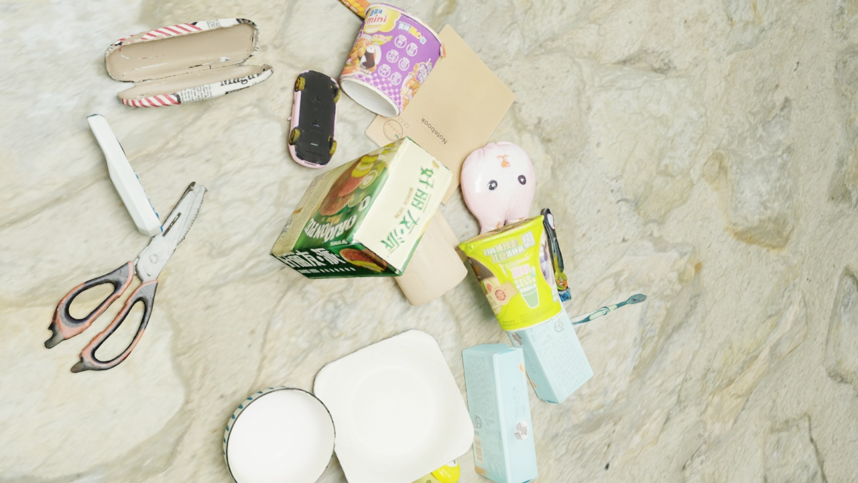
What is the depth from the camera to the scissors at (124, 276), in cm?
63.3
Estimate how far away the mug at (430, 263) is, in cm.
77.5
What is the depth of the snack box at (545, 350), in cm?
86.6
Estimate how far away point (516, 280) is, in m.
0.714
